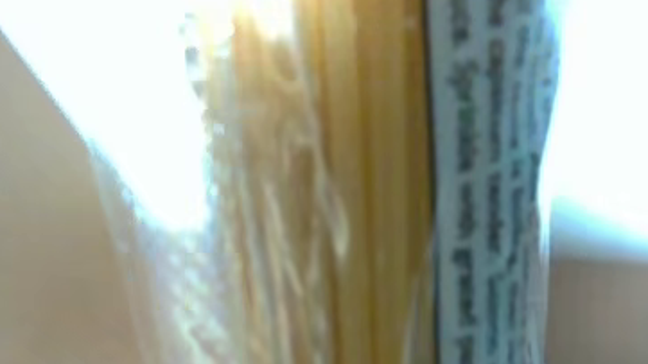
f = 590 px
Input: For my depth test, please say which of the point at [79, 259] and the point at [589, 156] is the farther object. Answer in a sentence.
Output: The farther one is the point at [79, 259].
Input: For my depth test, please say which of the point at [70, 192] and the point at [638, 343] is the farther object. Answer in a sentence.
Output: The farther one is the point at [70, 192].
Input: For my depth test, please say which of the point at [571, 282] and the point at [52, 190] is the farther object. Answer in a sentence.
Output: The farther one is the point at [52, 190].
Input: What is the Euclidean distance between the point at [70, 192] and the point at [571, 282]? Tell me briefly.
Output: roughly 47.3 cm
